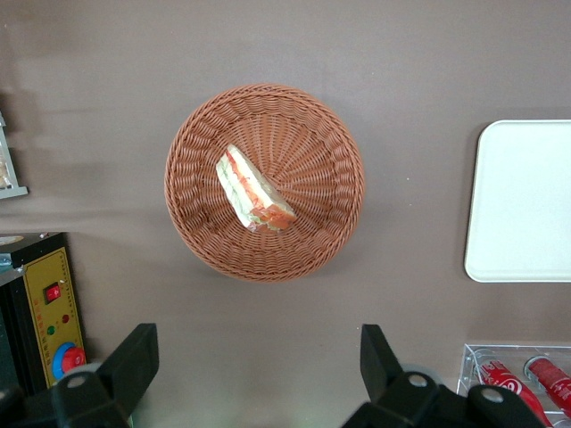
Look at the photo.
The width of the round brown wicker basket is 29 cm.
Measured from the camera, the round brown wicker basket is 53 cm away.
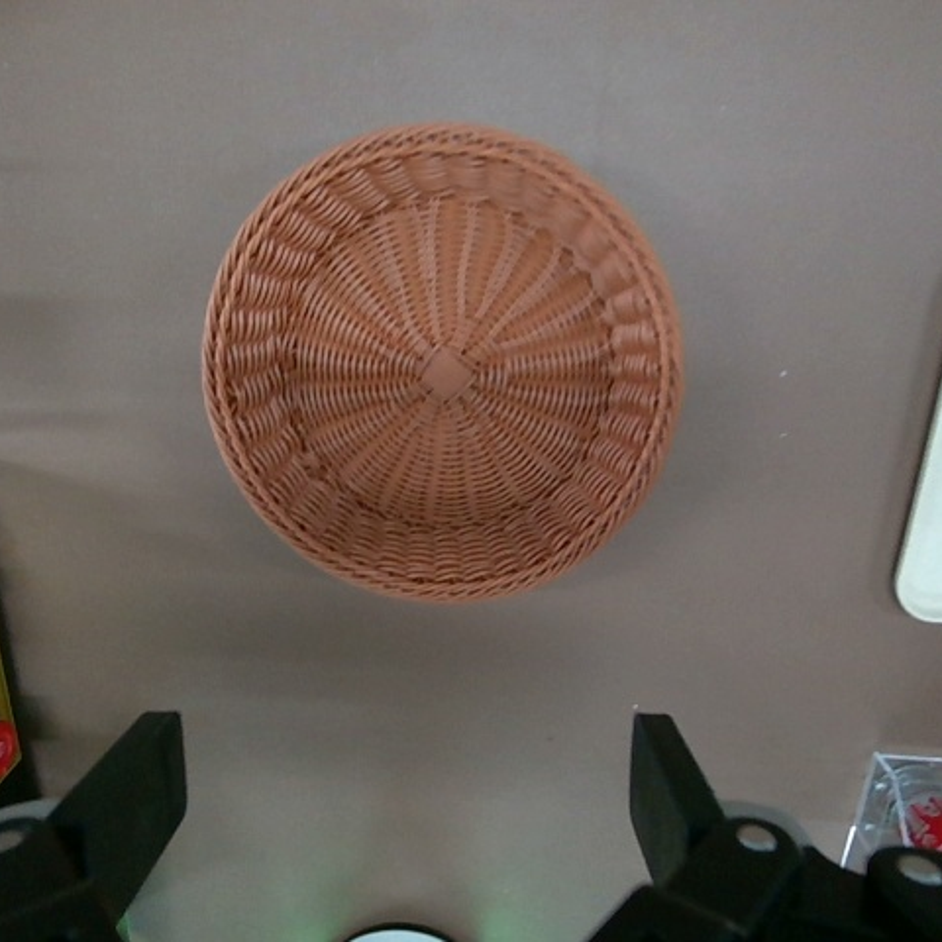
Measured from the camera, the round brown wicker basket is 50 cm away.
